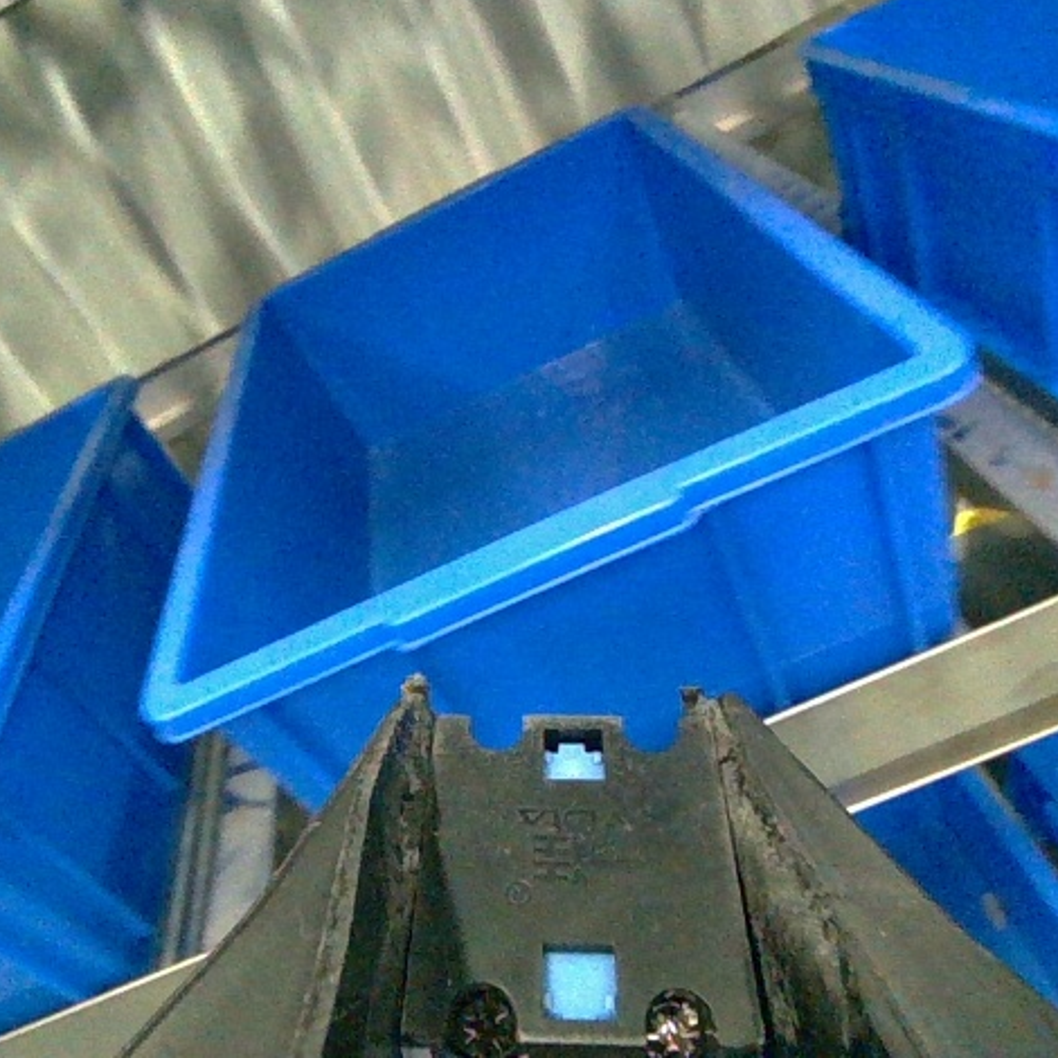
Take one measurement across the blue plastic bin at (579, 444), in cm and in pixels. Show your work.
Physical size ≈ 35.6 cm
Edges: (173, 577), (955, 331)
Size in pixels = √((955 − 173)² + (577 − 331)²) = 820 px
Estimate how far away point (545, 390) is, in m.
0.741
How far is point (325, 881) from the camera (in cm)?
6.9
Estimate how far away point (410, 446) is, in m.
0.771
